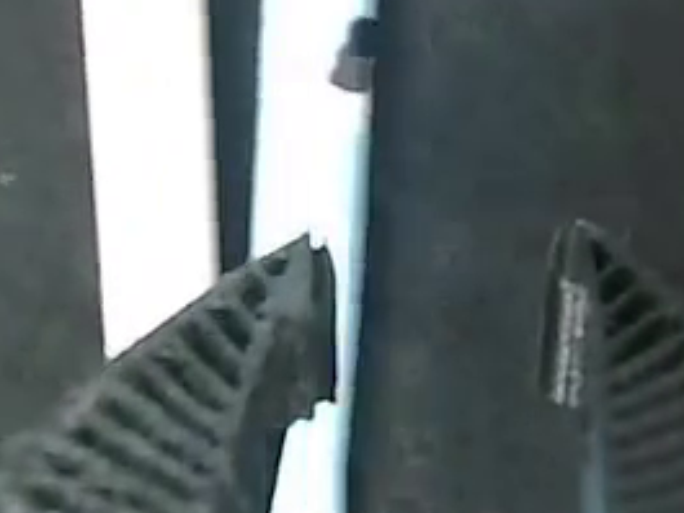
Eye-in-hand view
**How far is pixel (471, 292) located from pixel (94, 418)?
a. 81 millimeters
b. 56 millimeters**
b.

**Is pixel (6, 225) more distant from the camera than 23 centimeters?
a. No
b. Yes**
a.

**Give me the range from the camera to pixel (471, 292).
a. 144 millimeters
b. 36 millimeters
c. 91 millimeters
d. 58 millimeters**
a.

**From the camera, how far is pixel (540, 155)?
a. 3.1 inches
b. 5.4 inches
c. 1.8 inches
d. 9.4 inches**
b.

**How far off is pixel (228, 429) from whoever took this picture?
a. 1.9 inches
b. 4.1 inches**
b.

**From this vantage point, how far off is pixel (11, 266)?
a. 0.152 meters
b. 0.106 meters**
a.

